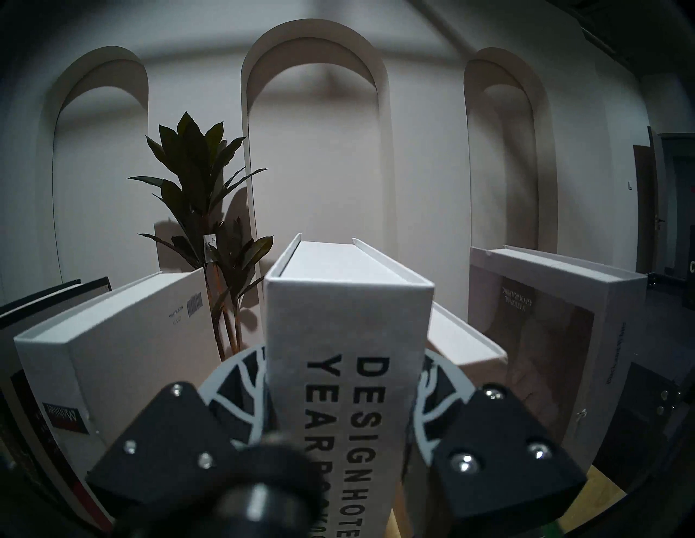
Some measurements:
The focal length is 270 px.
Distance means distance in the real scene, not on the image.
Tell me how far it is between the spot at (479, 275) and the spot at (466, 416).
It comes to 225 mm.
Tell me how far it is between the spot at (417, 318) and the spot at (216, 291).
It comes to 1370 mm.
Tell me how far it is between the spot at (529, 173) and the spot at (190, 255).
It comes to 2320 mm.
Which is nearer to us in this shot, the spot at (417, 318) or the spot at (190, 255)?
The spot at (417, 318) is closest.
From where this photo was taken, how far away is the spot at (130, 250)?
About 1393 mm from the camera.
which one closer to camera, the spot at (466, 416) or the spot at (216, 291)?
The spot at (466, 416) is nearer.
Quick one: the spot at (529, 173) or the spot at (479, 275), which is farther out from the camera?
The spot at (529, 173), by depth.
